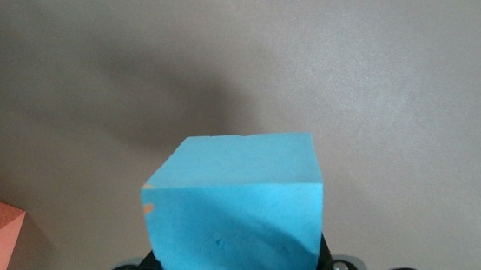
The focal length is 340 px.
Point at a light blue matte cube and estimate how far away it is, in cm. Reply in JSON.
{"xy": [232, 203], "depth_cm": 11.1}
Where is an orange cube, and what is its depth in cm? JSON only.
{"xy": [6, 218], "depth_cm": 26.2}
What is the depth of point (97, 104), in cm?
26.1
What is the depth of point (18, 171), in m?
0.269
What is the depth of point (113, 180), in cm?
27.3
